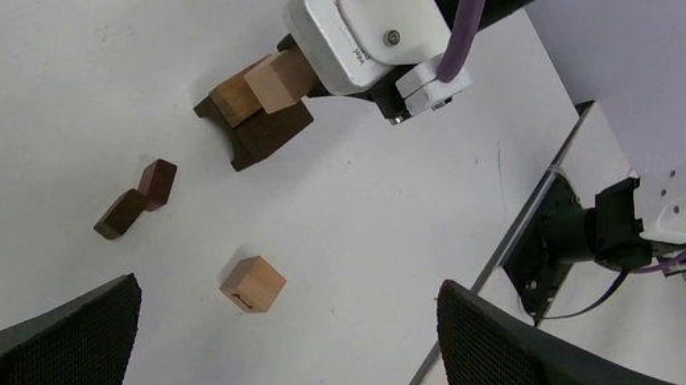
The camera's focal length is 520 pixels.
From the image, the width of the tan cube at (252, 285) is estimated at 3.7 cm.
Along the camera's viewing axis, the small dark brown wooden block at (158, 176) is 34.1 cm out.
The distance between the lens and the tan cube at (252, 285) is 36.8 cm.
